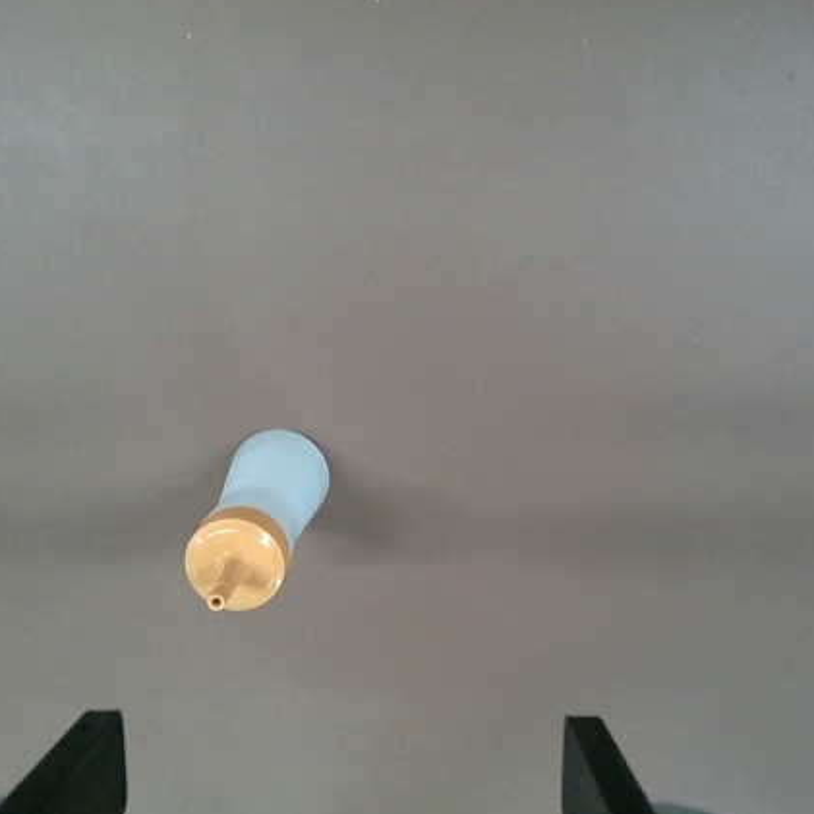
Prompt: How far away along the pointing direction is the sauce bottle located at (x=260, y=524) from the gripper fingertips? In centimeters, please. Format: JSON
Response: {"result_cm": 22.8}

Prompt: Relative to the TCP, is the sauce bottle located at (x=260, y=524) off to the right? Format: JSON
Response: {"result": false}

